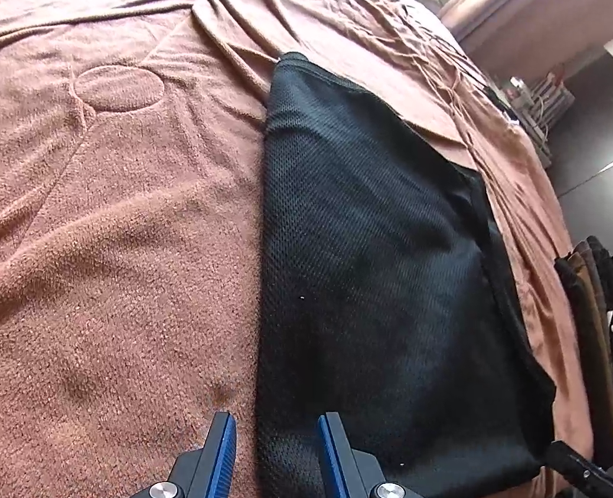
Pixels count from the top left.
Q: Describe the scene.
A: A piece of black mesh-textured fabric lies folded on a rumpled pinkish-brown cover. Two gripper fingers with blue inner pads show at the bottom. More dark fabric is at the right edge, and a grey surface is visible at the upper right.
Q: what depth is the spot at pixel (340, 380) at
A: 0.152 metres.
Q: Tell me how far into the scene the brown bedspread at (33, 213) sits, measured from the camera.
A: 0.120 metres.
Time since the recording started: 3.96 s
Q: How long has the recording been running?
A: It has been running for 3.96 seconds.
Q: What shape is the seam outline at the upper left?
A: An oval.
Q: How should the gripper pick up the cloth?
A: Pinch an edge and lift gently.
